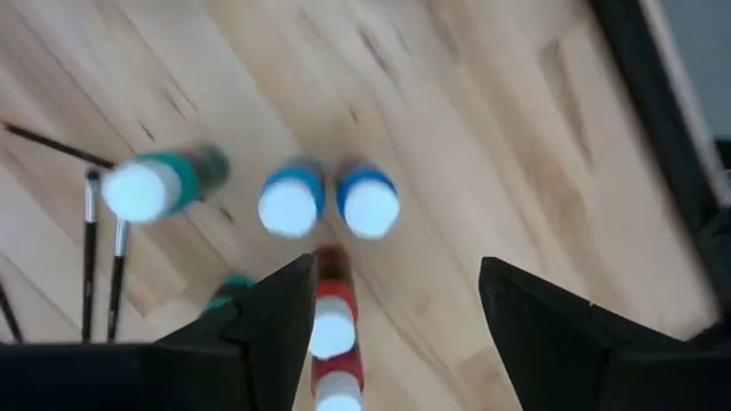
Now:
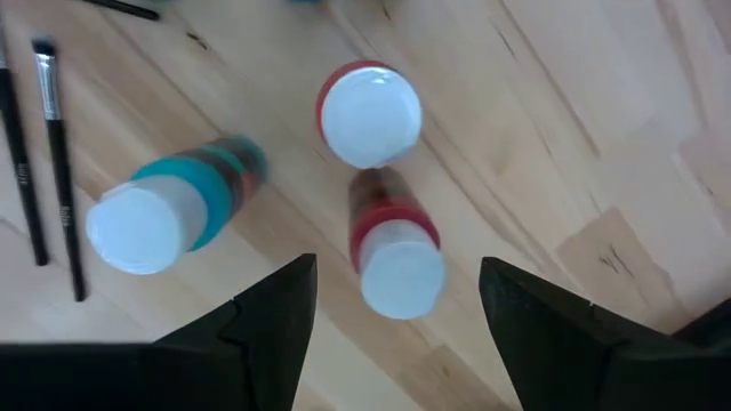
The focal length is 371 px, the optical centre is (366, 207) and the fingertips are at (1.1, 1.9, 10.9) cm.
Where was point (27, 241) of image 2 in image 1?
[78, 331]
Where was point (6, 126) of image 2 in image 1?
[84, 256]
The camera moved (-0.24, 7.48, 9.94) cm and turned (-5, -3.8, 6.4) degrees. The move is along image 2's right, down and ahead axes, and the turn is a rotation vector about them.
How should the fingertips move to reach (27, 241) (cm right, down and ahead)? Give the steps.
In image 1: (78, 331)
Lens distortion: small
With the camera's turn undone = (78, 331) rotated by (5, 3.8, -6.4) degrees = (135, 319)
Shift in x = 135 - 27 = 108 px
Pixels from centre = 135 - 366 = -231 px
Depth = (focal length * move right - pixels from centre * move ahead) / shift = (371 * (-0.24) - (-231) * 9.94) / 108 = (-89.04 - (-2296.14)) / 108 = 2207.1 / 108 = 20.4 cm
Right of the camera: about -18.9 cm
Down from the camera: about 1.9 cm
From the fingertips = (right, down, depth) - fingertips = (-18.9, 1.9, 20.4) - (1.1, 1.9, 10.9) = (-20.0, 0.0, 9.5) cm
Between the fingers? no
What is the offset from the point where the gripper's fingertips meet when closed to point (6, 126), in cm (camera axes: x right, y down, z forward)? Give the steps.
In image 1: (84, 256)
Lens distortion: small
With the camera's turn undone = (84, 256) rotated by (5, 3.8, -6.4) degrees = (129, 250)
Shift in y = 250 - 126 = 124 px
Pixels from centre = 250 - 207 = 43 px
Depth = (focal length * move down - pixels from centre * move ahead) / shift = (371 * 7.48 - 43 * 9.94) / 124 = (2775.08 - 427.42) / 124 = 2347.66 / 124 = 18.9 cm
Right of the camera: about -18.6 cm
Down from the camera: about -4.2 cm
From the fingertips = (right, down, depth) - fingertips = (-18.6, -4.2, 18.9) - (1.1, 1.9, 10.9) = (-19.7, -6.1, 8.0) cm
Between the fingers? no
